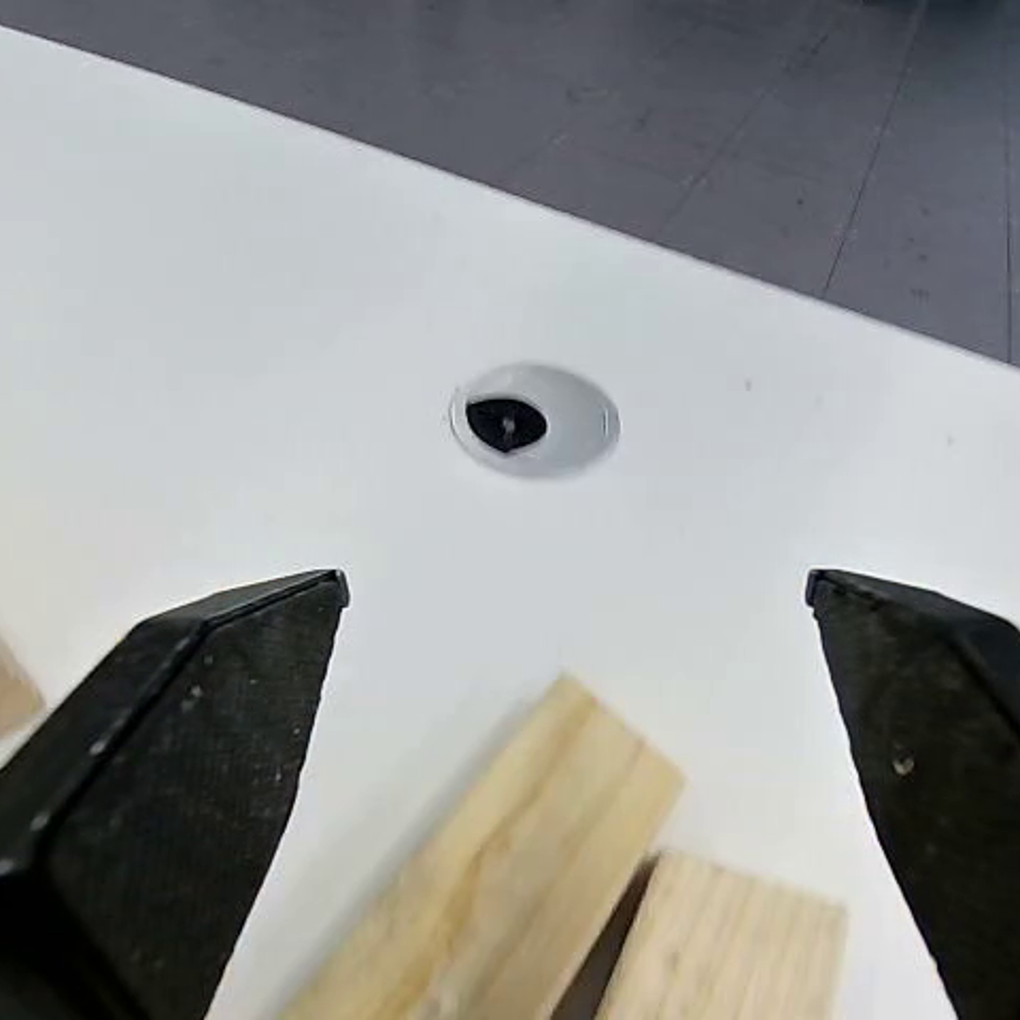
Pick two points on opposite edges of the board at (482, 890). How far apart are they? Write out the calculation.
Physical size: about 4.0 cm
Opposite edges: (426, 844), (575, 968)
Apparent size = sqrt((575 - 426)^2 + (968 - 844)^2) = 194 px
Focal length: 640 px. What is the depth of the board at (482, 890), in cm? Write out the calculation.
Distance = focal length * physical size / apparent size = 640 * 4.0 / 194 = 13.2 cm
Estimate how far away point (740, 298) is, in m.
0.315
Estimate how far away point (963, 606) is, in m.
0.075
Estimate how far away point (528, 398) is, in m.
0.252
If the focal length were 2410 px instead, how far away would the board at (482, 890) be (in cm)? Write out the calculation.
Distance = focal length * physical size / apparent size = 2410 * 4.0 / 194 = 49.7 cm
